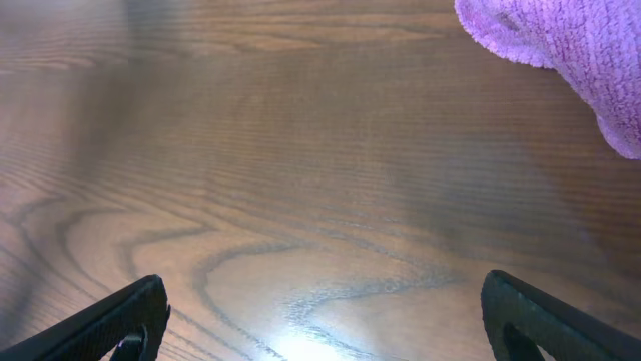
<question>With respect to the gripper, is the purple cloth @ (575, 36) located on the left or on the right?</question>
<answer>right</answer>
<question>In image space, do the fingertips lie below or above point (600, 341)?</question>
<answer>above</answer>
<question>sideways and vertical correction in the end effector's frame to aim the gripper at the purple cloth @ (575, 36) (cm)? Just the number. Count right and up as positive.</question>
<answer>[12.3, 6.9]</answer>
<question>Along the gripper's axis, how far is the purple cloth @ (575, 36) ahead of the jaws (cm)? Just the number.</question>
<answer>9.7</answer>
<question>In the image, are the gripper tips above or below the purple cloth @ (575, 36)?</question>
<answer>below</answer>
